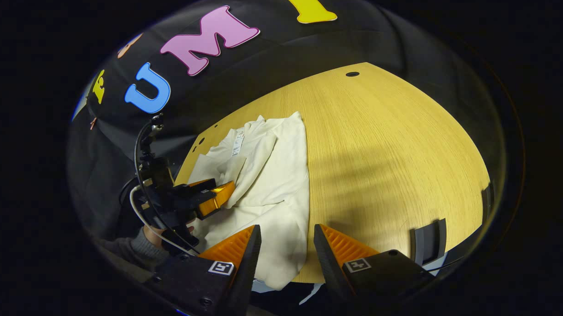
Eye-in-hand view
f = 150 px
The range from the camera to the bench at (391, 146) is 212 mm.
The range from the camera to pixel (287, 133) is 368 mm.
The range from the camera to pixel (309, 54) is 473 mm.
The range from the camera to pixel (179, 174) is 679 mm.
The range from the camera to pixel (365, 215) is 172 mm.
